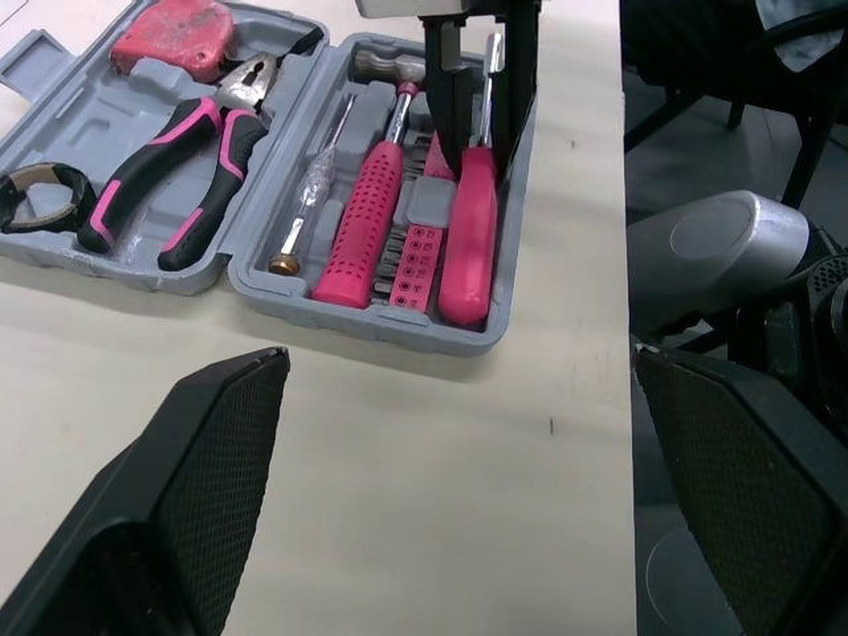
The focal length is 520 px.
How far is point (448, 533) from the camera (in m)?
0.191
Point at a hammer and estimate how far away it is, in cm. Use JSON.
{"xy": [370, 212], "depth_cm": 24.3}
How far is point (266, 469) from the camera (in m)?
0.092
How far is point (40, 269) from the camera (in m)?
0.231
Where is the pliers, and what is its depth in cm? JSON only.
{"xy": [186, 153], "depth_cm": 26.1}
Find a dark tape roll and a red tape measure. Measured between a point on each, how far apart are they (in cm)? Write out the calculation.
Dark tape roll: pixel (36, 199), depth: about 23.7 cm
Red tape measure: pixel (171, 33), depth: about 29.4 cm
Difference in the image plane: about 11.3 cm
Depth difference = 29.4 - 23.7 = 5.7 cm
Distance = sqrt(difference in the image plane^2 + depth difference^2) = sqrt(11.3^2 + 5.7^2) = 12.7 cm
